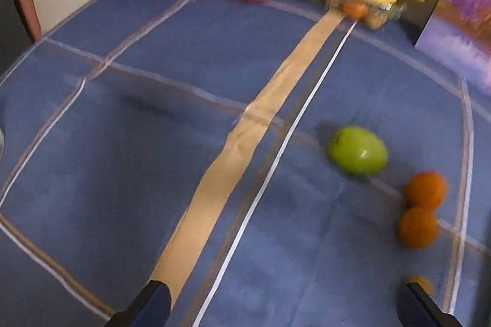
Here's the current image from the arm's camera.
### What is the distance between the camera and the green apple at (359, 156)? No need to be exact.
The camera is 21 cm from the green apple at (359, 156).

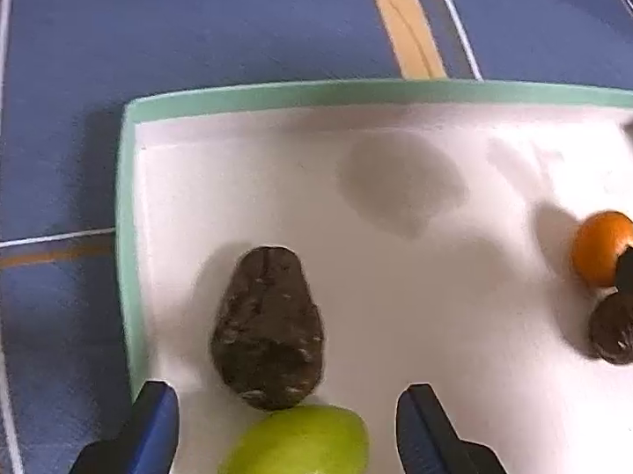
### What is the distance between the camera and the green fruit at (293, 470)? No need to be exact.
The camera is 14 cm from the green fruit at (293, 470).

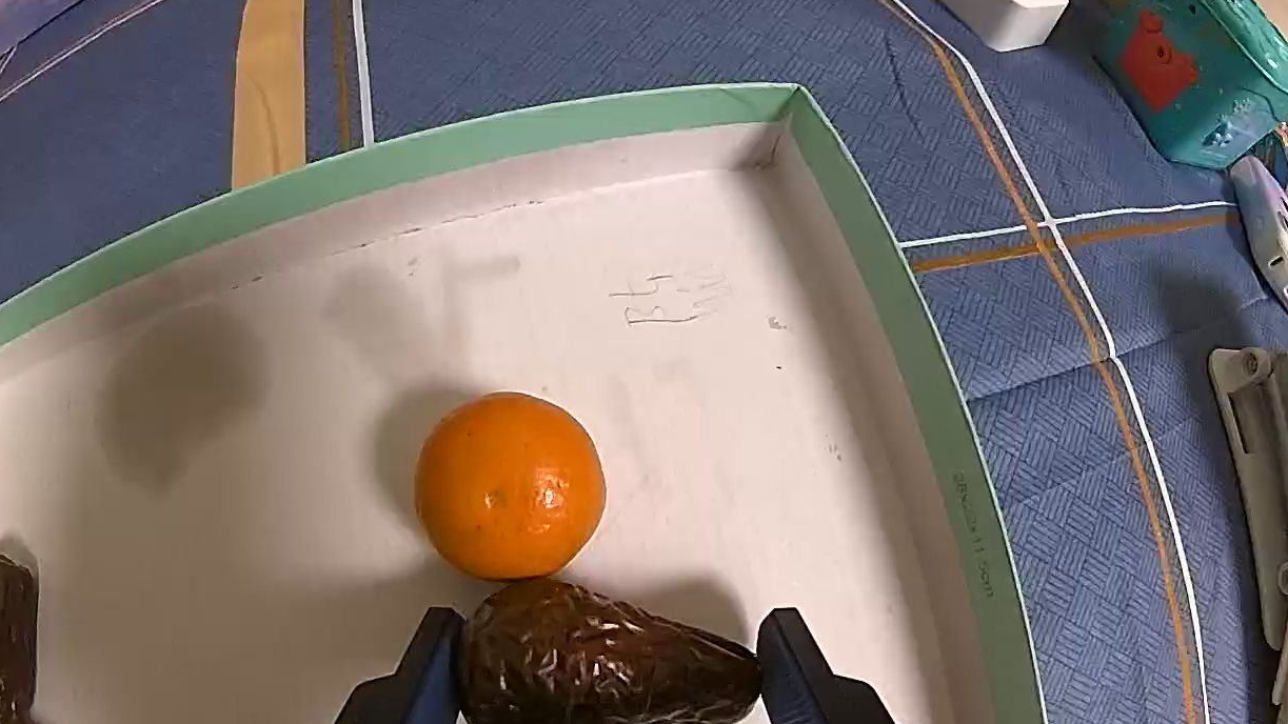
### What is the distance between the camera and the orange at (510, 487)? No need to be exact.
The camera is 11 cm from the orange at (510, 487).

